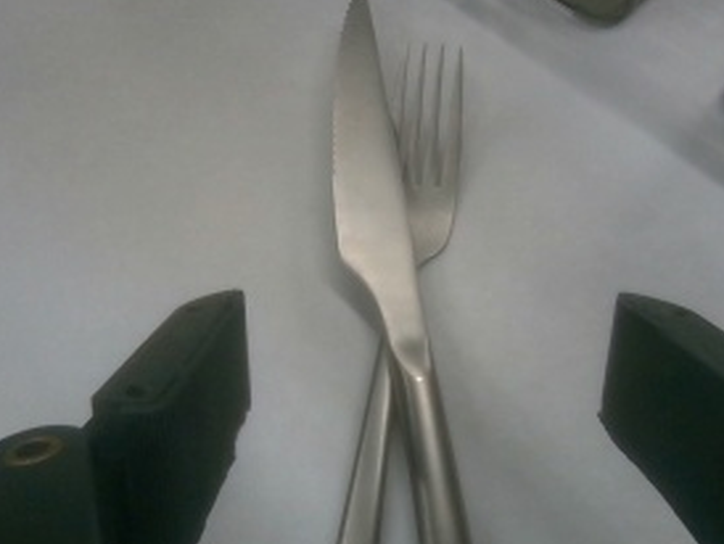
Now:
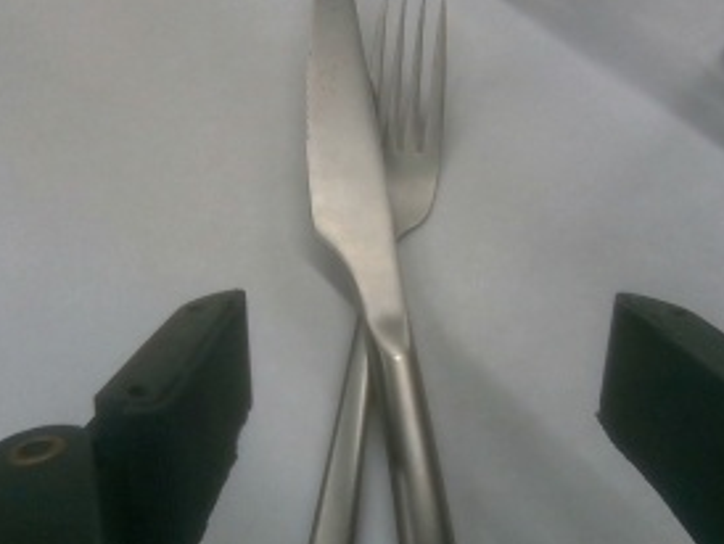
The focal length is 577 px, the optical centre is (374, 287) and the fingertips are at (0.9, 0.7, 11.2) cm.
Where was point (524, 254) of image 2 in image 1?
[537, 282]
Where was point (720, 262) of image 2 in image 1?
[722, 291]
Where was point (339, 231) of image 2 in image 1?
[363, 259]
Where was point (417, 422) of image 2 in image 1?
[437, 440]
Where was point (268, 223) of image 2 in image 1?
[292, 250]
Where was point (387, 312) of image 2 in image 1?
[408, 336]
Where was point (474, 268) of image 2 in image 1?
[490, 295]
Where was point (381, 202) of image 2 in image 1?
[402, 233]
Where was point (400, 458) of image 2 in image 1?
[421, 474]
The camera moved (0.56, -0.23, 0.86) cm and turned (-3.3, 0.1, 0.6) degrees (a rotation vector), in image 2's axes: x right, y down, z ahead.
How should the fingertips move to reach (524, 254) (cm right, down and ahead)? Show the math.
Match in image 1: (537, 282)
Lens distortion: small
Without the rotation = (537, 282) rotated by (3.3, -0.1, -0.6) degrees = (536, 247)
Parallax in x = 536 - 524 = 12 px
Pixels from centre = 536 - 374 = 162 px
Depth = (focal length * move right - pixels from centre * move ahead) / parallax = (577 * 0.56 - 162 * 0.86) / 12 = (323.12 - 139.32) / 12 = 183.8 / 12 = 15.3 cm
Right of the camera = (x - centre x) * depth / focal length = (524 - 374) * 15.3 / 577 = 4.0 cm
Down from the camera = (y - centre y) * depth / focal length = (254 - 287) * 15.3 / 577 = -0.9 cm
From the fingertips = (right, down, depth) - fingertips = (4.0, -0.9, 15.3) - (0.9, 0.7, 11.2) = (3.1, -1.6, 4.1) cm
Would closing now pinch that exact spot? no
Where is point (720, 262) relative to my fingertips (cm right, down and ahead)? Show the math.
Match in image 1: (722, 291)
Lens distortion: small
Without the rotation = (722, 291) rotated by (3.3, -0.1, -0.6) degrees = (721, 254)
Parallax in y = 254 - 262 = -8 px, too small to triangulate
Depth by eye ~ 15.0 cm
Right of the camera = (x - centre x) * depth / focal length = (720 - 374) * 15.0 / 577 = 9.0 cm
Down from the camera = (y - centre y) * depth / focal length = (262 - 287) * 15.0 / 577 = -0.6 cm
From the fingertips = (right, down, depth) - fingertips = (9.0, -0.6, 15.0) - (0.9, 0.7, 11.2) = (8.1, -1.3, 3.8) cm
Would closing now pinch that exact spot? no
